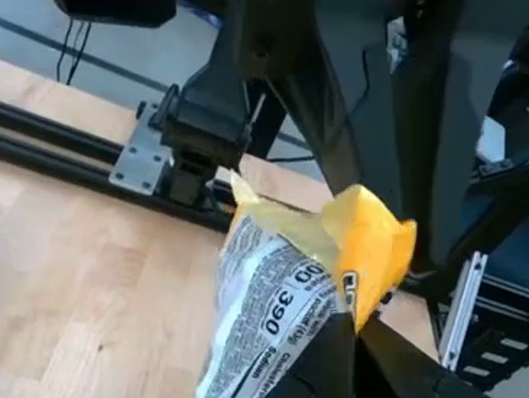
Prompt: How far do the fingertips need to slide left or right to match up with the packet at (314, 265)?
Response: Something like 0.7 centimeters left.

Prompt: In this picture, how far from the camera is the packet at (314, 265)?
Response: About 11.6 centimeters.

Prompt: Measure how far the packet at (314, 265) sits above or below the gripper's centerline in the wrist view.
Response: 1.1 centimeters up in the wrist view.

